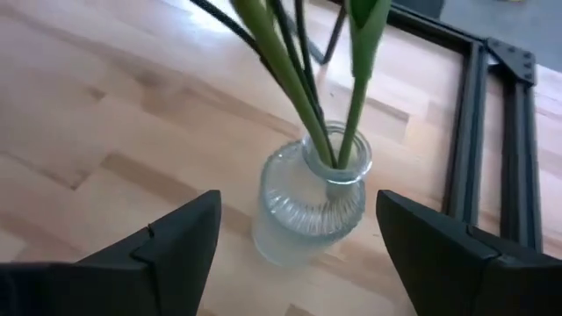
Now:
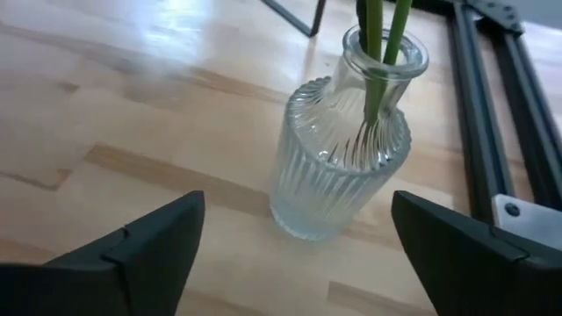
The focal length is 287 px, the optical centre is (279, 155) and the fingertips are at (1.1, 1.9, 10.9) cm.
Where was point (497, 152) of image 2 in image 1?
[471, 204]
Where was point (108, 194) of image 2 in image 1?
[118, 199]
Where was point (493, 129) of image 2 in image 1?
[474, 181]
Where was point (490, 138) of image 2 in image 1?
[468, 189]
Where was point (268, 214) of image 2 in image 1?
[249, 236]
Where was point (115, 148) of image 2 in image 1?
[128, 158]
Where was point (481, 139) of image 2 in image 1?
[459, 189]
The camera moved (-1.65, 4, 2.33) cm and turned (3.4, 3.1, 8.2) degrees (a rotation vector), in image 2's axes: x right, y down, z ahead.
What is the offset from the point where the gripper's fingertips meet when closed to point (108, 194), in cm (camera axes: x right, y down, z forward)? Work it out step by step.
In image 1: (118, 199)
Lens distortion: small
Corrected for the turn = (118, 199) rotated by (-3.4, -3.1, -8.2) degrees = (104, 243)
Shift in y = 243 - 194 = 49 px
Pixels from centre = 243 - 155 = 88 px
Depth = (focal length * move down - pixels from centre * move ahead) / shift = (287 * 4 - 88 * 2.33) / 49 = (1148 - 205.04) / 49 = 942.96 / 49 = 19.2 cm
Right of the camera = (x - centre x) * depth / focal length = (108 - 279) * 19.2 / 287 = -11.4 cm
Down from the camera = (y - centre y) * depth / focal length = (194 - 155) * 19.2 / 287 = 2.6 cm
From the fingertips = (right, down, depth) - fingertips = (-11.4, 2.6, 19.2) - (1.1, 1.9, 10.9) = (-12.5, 0.7, 8.3) cm
Between the fingers? no
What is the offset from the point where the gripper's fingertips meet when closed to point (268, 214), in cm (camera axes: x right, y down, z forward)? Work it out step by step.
In image 1: (249, 236)
Lens distortion: small
Corrected for the turn = (249, 236) rotated by (-3.4, -3.1, -8.2) degrees = (246, 260)
Shift in y = 260 - 214 = 46 px
Pixels from centre = 260 - 155 = 105 px
Depth = (focal length * move down - pixels from centre * move ahead) / shift = (287 * 4 - 105 * 2.33) / 46 = (1148 - 244.65) / 46 = 903.35 / 46 = 19.6 cm
Right of the camera = (x - centre x) * depth / focal length = (268 - 279) * 19.6 / 287 = -0.8 cm
Down from the camera = (y - centre y) * depth / focal length = (214 - 155) * 19.6 / 287 = 4.0 cm
From the fingertips = (right, down, depth) - fingertips = (-0.8, 4.0, 19.6) - (1.1, 1.9, 10.9) = (-1.9, 2.1, 8.7) cm
Between the fingers? no
